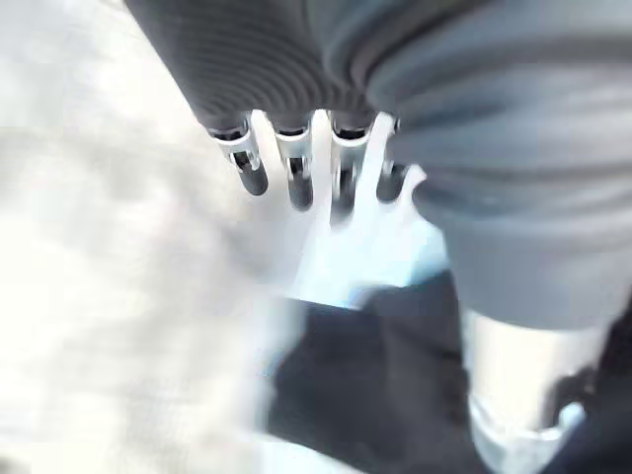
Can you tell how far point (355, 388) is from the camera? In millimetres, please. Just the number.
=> 146
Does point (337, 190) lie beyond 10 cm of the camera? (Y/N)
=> Y
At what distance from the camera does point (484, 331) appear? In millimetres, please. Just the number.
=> 58
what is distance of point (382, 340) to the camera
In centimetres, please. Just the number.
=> 14.8
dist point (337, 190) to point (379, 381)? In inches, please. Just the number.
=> 4.2
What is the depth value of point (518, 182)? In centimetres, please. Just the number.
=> 4.0
